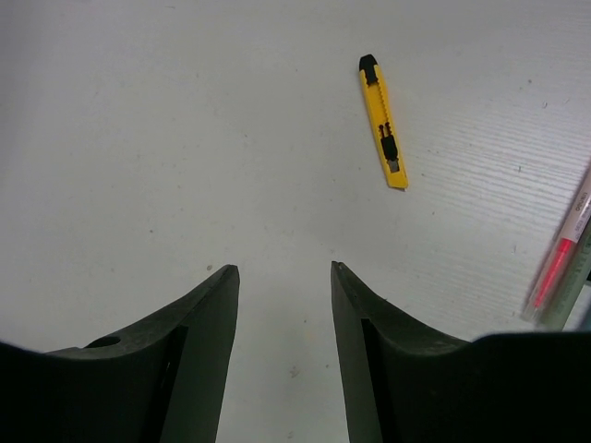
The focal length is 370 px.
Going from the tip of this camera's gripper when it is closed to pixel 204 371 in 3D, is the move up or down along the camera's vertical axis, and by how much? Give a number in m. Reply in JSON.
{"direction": "down", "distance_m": 0.020}

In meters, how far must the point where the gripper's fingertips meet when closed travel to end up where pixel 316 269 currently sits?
0.128

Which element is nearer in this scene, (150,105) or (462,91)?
(462,91)

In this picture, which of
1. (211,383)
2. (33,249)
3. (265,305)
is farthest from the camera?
(33,249)

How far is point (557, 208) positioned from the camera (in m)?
0.227

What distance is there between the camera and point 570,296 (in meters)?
0.215

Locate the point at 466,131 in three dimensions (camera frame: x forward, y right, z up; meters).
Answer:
(0.248, 0.116, 0.063)

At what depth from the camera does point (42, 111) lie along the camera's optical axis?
0.392 m

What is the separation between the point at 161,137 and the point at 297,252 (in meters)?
0.171

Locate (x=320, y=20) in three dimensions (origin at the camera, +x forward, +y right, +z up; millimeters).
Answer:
(293, 19, 164)

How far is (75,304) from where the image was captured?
13.81 inches

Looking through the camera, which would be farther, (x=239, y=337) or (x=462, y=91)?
(x=239, y=337)

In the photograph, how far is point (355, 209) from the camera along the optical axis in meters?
0.269

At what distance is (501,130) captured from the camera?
0.791 ft

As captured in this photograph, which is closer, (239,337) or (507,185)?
(507,185)

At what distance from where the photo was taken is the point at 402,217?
258mm

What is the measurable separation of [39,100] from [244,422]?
1.295 ft

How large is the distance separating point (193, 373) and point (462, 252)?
0.206 meters

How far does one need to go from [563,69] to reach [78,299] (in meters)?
0.436

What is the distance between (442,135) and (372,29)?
0.329 ft

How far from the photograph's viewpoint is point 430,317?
24.5 centimetres

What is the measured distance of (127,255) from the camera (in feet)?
1.099

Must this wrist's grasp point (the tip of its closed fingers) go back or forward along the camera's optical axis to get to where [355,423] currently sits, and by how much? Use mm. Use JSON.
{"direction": "back", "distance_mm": 53}

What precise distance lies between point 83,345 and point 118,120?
0.719 ft

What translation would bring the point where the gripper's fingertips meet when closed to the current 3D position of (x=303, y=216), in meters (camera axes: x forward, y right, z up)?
(0.133, 0.010, 0.025)

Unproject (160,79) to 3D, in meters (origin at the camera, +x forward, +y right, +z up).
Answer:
(0.342, -0.129, 0.136)

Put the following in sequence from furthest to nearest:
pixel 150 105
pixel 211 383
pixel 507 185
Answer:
pixel 150 105
pixel 507 185
pixel 211 383
